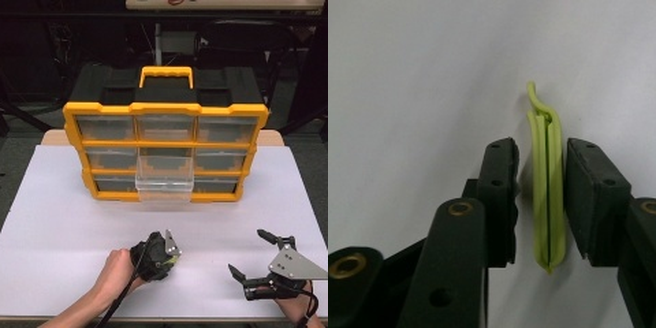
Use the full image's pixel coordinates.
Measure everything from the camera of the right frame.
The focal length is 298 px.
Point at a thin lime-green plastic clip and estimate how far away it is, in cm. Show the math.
Position in the image: (545, 190)
Edges: (544, 104), (552, 270)
Size in pixels = √((552 − 544)² + (270 − 104)²) = 166 px
Real size ≈ 5.8 cm
Depth = focal length × real size ÷ size in pixels = 298 × 5.8 ÷ 166 = 10.4 cm
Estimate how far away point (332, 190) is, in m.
0.124
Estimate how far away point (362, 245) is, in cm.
11.9
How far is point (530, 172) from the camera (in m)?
0.109
